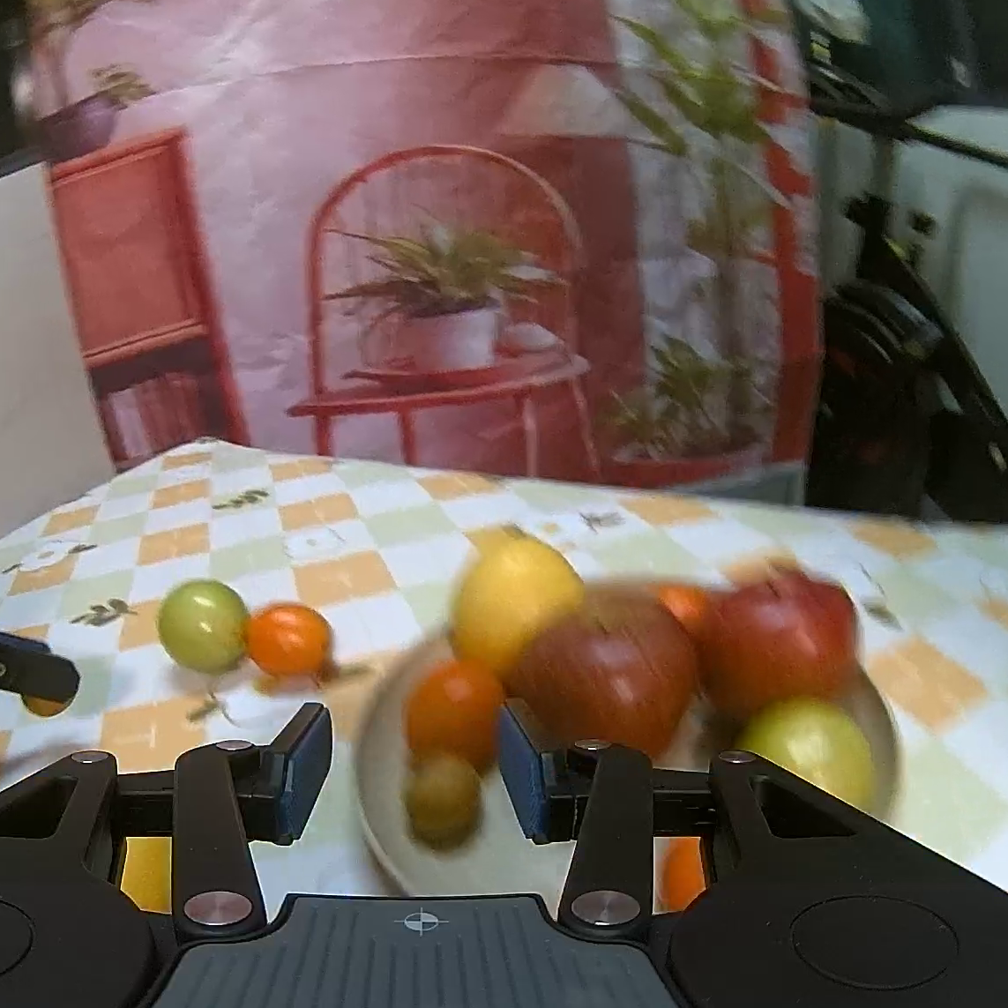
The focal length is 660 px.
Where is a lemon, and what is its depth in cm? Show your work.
Pixel: (519, 583)
Edges: (454, 651), (557, 551)
Size in the image = √((557 − 454)² + (651 − 551)²) = 144 px
Physical size ≈ 5.5 cm
Distance from the camera = focal length × physical size ÷ size in the image = 660 × 5.5 ÷ 144 = 25.2 cm
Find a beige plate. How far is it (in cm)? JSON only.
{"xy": [499, 857], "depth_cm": 19.5}
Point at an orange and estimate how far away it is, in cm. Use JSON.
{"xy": [451, 710], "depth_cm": 22.4}
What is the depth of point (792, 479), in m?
1.138
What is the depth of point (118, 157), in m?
0.691
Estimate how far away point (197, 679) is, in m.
0.310
